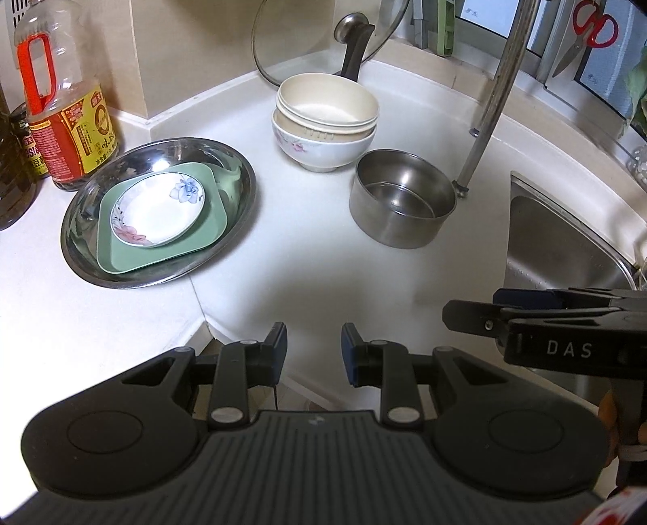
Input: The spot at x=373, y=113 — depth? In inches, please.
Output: 12.3 inches
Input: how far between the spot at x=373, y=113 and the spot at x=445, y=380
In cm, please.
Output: 31.0 centimeters
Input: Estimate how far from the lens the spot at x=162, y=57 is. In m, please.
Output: 0.271 meters
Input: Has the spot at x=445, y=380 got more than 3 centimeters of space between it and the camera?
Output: yes
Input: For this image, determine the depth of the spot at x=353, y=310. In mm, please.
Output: 254 millimeters
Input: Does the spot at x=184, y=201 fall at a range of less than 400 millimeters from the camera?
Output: yes
